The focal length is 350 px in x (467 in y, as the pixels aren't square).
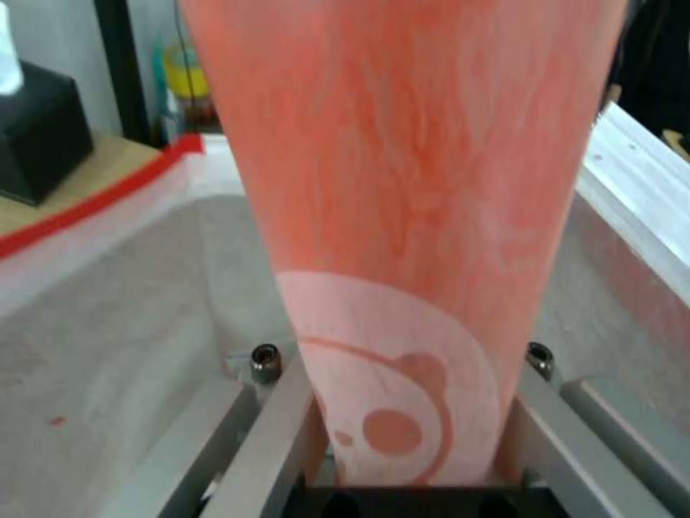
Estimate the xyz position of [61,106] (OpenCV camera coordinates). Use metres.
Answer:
(-0.415, -0.167, 0.494)

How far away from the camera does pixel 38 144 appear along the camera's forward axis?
0.469 meters

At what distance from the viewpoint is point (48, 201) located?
19.58 inches

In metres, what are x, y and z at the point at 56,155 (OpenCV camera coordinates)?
(-0.429, -0.115, 0.501)

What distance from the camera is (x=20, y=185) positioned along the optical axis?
0.460m

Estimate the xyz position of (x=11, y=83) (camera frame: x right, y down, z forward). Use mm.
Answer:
(-455, -179, 461)

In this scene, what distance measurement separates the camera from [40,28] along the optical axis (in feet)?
1.931

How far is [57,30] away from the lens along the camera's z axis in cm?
61.5

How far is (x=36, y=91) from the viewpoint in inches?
18.85

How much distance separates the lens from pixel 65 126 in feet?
1.661

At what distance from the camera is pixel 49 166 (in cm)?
49.3

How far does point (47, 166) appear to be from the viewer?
1.604 feet
